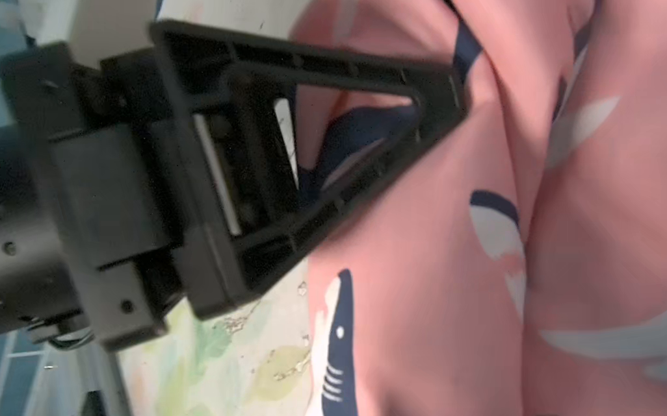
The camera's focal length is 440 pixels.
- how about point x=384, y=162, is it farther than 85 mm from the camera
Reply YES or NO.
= YES
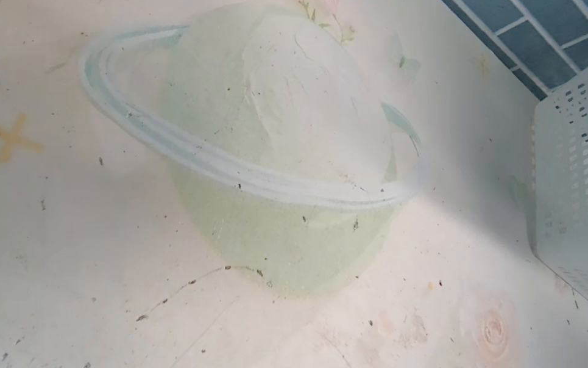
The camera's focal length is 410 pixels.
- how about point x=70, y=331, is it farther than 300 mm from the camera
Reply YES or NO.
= NO
